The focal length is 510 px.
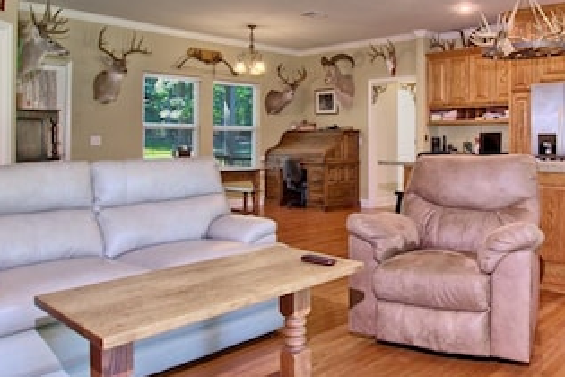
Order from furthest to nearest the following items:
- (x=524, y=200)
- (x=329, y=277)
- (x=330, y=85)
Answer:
(x=330, y=85), (x=524, y=200), (x=329, y=277)

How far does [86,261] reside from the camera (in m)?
2.91

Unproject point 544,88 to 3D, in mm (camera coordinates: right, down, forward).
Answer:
(3048, -1152, 5372)

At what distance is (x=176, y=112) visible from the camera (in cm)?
795

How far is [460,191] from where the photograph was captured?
301cm

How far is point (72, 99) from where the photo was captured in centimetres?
695

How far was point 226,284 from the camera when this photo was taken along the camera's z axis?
81.8 inches

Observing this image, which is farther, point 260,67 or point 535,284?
point 260,67

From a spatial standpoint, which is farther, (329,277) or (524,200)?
(524,200)

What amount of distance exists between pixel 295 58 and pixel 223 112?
169 cm

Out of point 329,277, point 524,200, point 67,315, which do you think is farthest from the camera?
point 524,200

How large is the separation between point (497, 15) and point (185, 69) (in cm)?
457

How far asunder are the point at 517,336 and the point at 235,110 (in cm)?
681

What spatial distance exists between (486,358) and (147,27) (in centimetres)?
643

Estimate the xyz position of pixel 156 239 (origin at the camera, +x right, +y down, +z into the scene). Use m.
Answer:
(-0.71, 0.28, 3.28)

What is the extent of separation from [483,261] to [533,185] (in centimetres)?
69

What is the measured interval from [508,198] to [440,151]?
4216mm

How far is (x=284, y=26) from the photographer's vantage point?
7.10 metres

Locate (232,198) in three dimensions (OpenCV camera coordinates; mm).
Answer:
(-595, 99, 6915)

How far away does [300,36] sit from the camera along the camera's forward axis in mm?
7820

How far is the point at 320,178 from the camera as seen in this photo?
8.06 metres

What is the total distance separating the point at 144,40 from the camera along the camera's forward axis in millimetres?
7402

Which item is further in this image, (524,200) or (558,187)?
(558,187)
